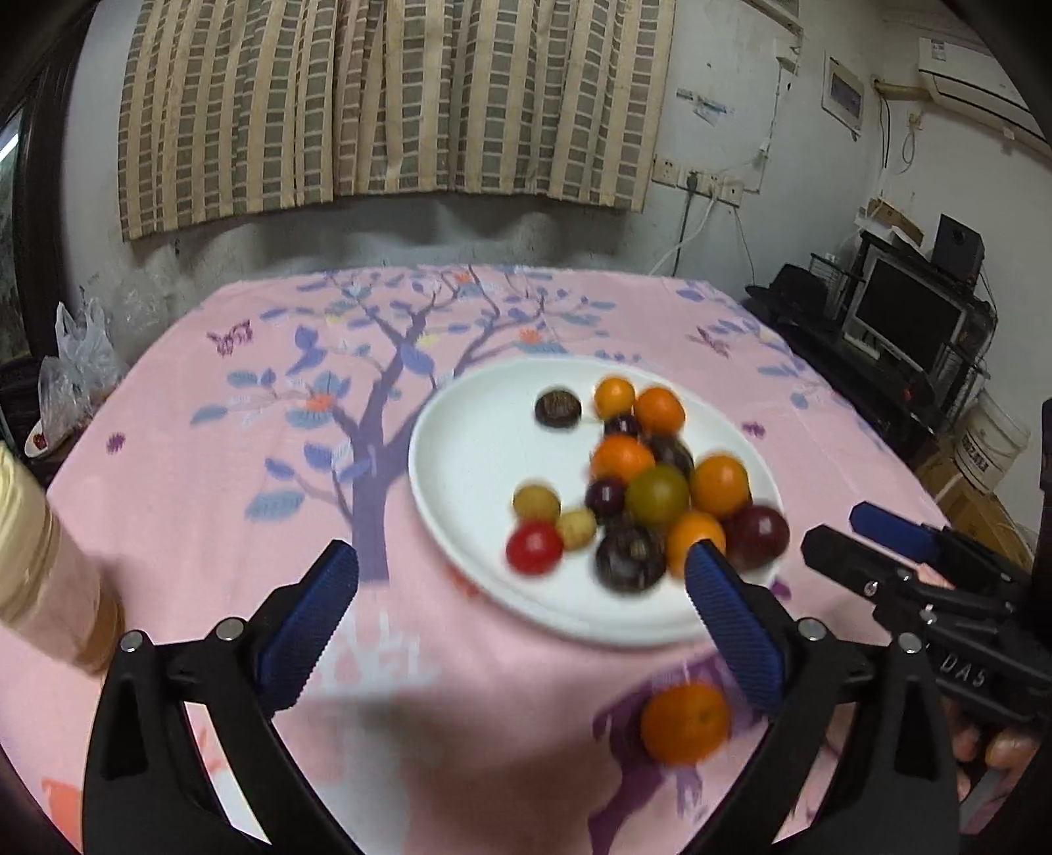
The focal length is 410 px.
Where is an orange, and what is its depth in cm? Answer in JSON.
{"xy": [684, 723], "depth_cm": 13.1}
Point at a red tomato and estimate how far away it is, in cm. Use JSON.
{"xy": [534, 547], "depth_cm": 19.9}
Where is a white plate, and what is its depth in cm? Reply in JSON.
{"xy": [477, 443], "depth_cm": 28.7}
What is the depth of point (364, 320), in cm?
42.0
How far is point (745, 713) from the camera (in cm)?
15.5
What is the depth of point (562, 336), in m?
0.45
